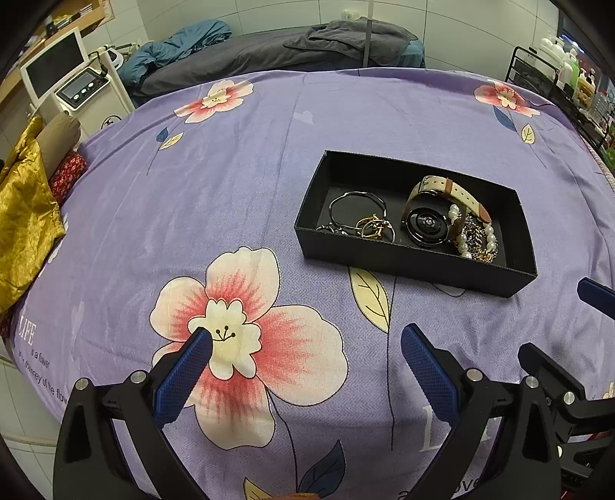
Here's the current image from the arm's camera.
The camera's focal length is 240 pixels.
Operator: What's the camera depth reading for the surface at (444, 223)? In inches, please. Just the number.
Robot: 7.4
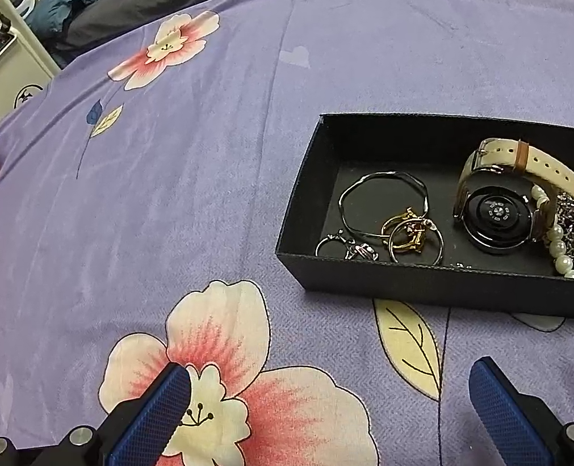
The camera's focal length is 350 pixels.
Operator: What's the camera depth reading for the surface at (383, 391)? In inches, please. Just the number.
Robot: 5.8
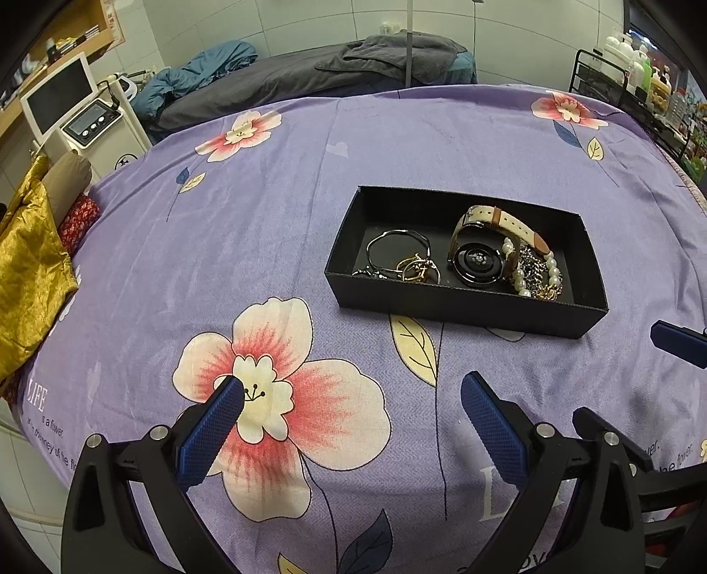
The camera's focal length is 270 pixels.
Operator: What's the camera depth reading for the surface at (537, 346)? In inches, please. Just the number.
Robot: 6.2
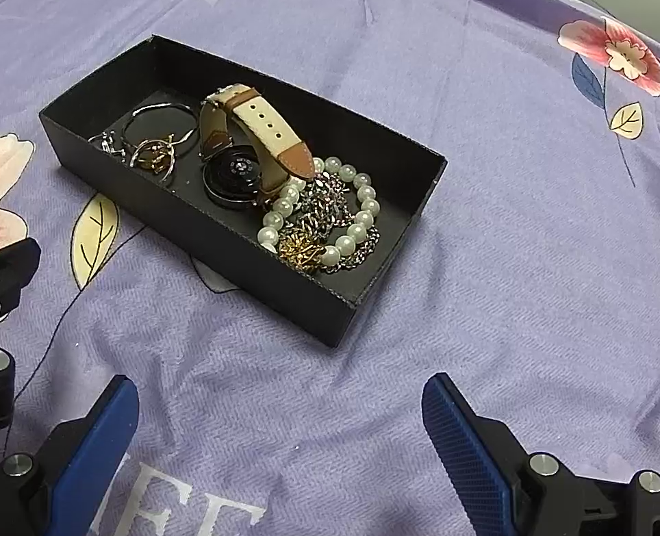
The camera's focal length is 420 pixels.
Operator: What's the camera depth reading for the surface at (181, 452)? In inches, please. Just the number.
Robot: 5.8
